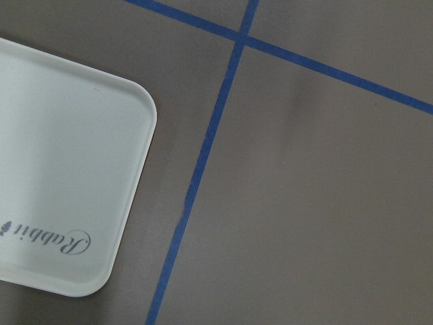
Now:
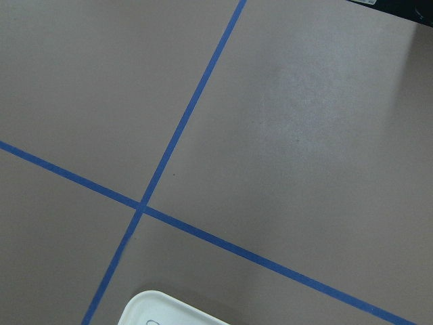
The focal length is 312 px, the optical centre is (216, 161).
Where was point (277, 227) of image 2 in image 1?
out of view
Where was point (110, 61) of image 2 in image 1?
out of view
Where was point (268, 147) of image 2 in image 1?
out of view
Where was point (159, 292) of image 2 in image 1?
out of view
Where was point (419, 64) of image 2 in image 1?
out of view
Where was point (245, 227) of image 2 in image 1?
out of view
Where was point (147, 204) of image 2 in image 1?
out of view
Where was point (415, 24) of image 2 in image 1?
out of view
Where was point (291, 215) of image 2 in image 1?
out of view
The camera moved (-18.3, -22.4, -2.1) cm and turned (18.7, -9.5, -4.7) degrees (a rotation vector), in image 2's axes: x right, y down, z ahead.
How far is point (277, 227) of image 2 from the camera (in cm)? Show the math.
In image 1: out of view, so can't triangulate
Depth by eye ~ 39.9 cm
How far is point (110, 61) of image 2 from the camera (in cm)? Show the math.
In image 1: out of view, so can't triangulate
Depth by eye ~ 46.8 cm
